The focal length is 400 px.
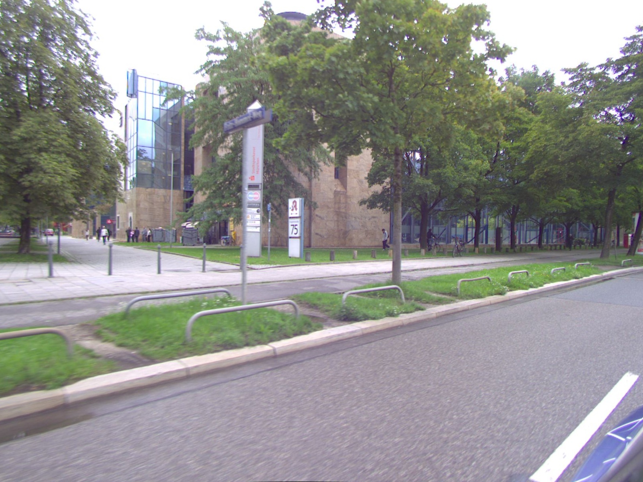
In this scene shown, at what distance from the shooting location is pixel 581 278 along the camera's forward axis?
47.7 feet

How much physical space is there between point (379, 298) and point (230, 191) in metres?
18.9

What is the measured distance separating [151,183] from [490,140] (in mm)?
36286

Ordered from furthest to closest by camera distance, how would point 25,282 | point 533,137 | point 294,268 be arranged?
point 533,137
point 294,268
point 25,282

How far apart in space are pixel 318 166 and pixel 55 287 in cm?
2137

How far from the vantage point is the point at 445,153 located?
23.1 metres

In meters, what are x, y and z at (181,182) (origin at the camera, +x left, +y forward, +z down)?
(17.24, 47.98, -6.94)

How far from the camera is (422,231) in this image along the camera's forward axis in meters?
26.0

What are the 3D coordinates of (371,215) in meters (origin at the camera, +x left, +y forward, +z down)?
(-4.67, 38.19, -2.37)

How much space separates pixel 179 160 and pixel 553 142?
1544 inches

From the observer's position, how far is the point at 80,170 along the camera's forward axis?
16.4 m

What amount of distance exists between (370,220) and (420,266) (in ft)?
70.9

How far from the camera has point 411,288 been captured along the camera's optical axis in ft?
31.5

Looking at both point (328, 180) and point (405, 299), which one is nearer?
point (405, 299)

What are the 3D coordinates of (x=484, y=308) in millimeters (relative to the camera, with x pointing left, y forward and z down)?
(-3494, 8808, 1401)

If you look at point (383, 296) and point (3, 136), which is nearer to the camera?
point (383, 296)

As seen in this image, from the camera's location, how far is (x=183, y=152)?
158 feet

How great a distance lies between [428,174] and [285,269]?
13844 millimetres

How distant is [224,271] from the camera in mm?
13013

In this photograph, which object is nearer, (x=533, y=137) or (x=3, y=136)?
(x=3, y=136)

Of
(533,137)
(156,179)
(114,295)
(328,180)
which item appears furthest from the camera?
(156,179)

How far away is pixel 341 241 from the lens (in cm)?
3610

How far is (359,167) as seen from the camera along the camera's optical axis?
37217 millimetres
